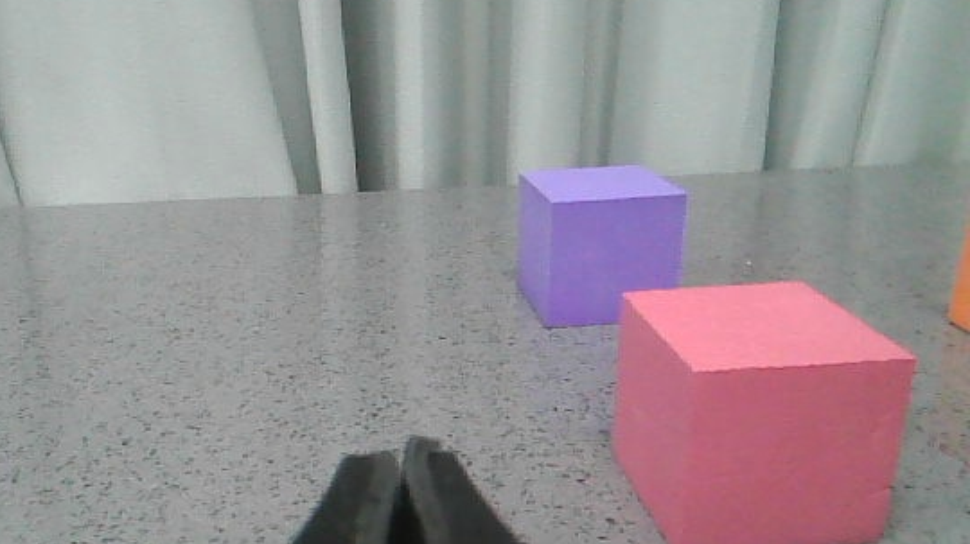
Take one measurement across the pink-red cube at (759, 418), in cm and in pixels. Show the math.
Real span: about 8.5 cm
Opposite edges: (615, 427), (906, 409)
Span in pixels = sqrt((906 - 615)^2 + (427 - 409)^2) = 292 px
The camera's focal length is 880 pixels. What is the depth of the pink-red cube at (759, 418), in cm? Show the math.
Depth = focal length * real span / span in pixels = 880 * 8.5 / 292 = 25.6 cm
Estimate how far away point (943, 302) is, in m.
0.417
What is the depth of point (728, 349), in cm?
23.9
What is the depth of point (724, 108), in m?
0.655
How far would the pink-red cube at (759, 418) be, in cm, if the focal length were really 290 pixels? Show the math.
Depth = focal length * real span / span in pixels = 290 * 8.5 / 292 = 8.4 cm
